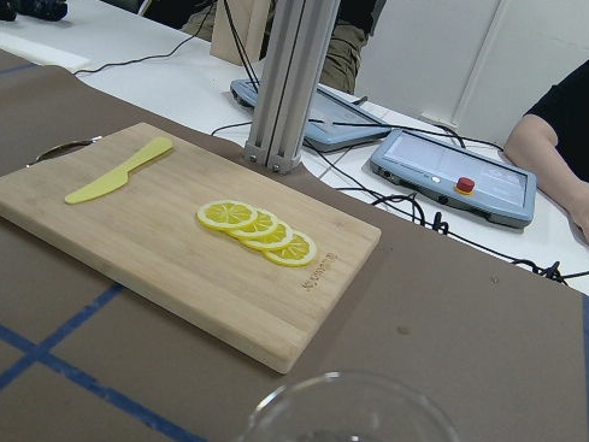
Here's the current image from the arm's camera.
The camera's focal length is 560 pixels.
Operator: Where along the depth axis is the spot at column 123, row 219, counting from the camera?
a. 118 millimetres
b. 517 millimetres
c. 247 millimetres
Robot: b. 517 millimetres
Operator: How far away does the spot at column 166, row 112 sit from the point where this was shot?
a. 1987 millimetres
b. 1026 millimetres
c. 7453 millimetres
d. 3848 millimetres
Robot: b. 1026 millimetres
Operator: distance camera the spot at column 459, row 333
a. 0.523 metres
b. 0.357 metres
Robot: a. 0.523 metres
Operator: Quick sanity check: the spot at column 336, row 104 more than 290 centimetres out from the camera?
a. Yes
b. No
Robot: b. No
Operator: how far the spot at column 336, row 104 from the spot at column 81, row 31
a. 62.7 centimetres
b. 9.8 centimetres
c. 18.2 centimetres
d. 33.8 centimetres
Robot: a. 62.7 centimetres
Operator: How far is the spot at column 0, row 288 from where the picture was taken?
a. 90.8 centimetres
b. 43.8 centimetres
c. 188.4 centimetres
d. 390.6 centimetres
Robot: b. 43.8 centimetres
